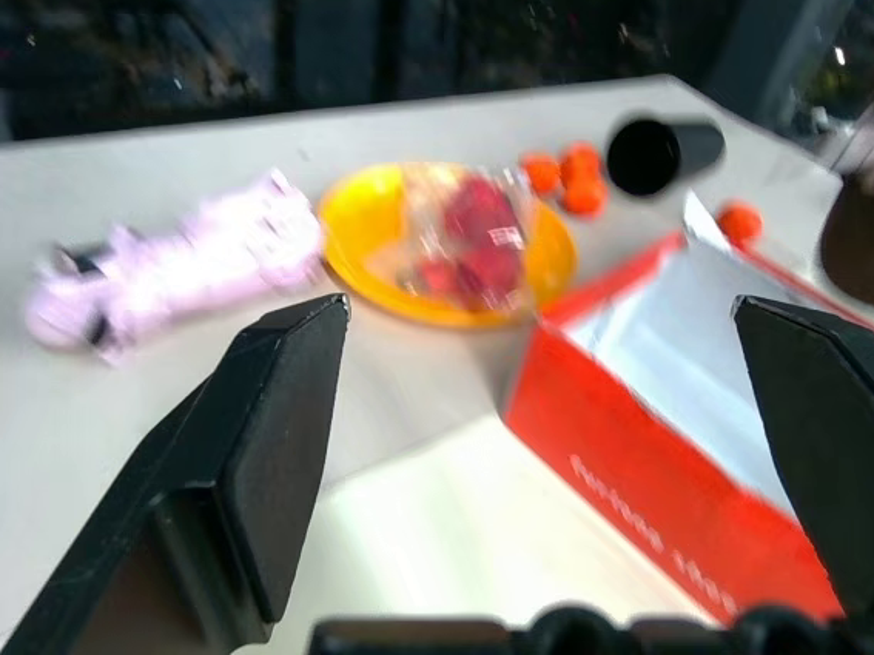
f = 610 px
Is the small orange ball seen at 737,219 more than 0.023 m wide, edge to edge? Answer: yes
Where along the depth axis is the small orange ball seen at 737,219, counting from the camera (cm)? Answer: around 56.1 cm
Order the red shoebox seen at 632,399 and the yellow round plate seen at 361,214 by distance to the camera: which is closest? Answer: the red shoebox
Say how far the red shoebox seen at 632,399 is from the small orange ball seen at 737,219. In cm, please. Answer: around 34.8 cm
